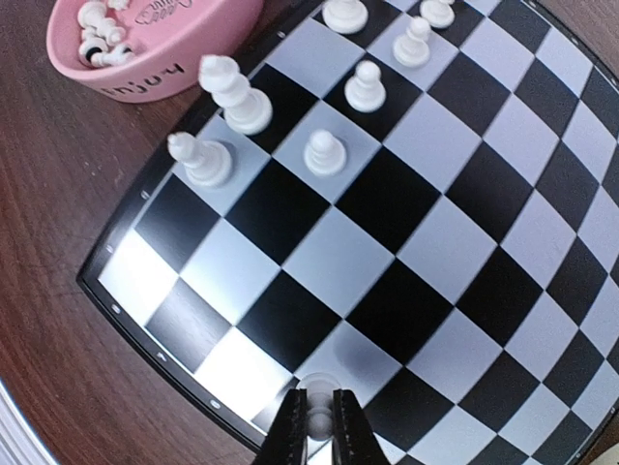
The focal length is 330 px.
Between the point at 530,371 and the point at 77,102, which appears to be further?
the point at 77,102

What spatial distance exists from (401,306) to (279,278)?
1.94 inches

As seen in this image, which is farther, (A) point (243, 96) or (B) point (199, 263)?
(B) point (199, 263)

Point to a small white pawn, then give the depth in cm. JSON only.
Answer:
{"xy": [317, 415], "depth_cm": 8.2}

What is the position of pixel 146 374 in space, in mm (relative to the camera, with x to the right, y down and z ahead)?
(-88, 76, 146)

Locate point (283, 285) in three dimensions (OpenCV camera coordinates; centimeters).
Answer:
(-1.2, 2.2, 12.7)

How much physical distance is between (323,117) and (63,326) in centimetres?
18.7

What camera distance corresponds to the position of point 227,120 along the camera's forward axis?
125 mm

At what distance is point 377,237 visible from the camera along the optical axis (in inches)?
4.92

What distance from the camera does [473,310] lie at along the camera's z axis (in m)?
0.121

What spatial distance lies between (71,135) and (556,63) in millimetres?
277

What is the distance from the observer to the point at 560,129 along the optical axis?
12.1cm

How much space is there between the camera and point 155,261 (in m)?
0.131

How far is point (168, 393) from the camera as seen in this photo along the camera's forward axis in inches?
5.69

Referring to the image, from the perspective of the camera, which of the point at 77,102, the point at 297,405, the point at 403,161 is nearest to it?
the point at 297,405

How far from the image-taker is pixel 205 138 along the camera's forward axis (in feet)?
0.431

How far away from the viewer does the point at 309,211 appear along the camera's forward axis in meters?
0.127

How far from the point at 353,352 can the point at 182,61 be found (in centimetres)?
14.4
